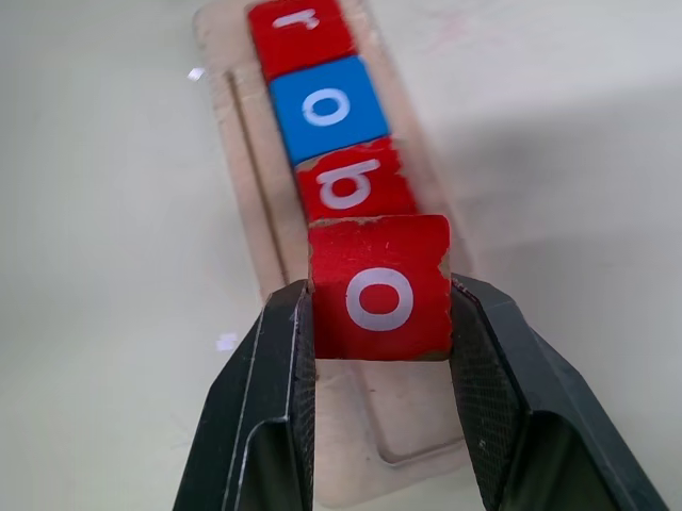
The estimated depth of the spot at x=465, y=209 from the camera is 12.0 cm.
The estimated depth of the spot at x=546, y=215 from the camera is 11.7 cm.
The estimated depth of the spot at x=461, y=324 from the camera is 8.2 cm.
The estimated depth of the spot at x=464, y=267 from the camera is 11.5 cm.
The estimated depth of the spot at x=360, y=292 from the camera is 8.9 cm.
